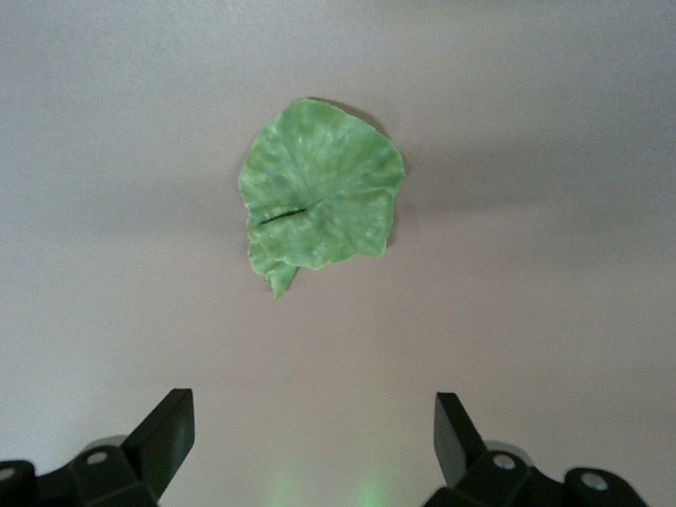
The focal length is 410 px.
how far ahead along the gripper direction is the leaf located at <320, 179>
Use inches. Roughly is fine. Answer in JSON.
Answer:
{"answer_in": 4}
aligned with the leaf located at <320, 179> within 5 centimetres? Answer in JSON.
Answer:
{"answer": false}
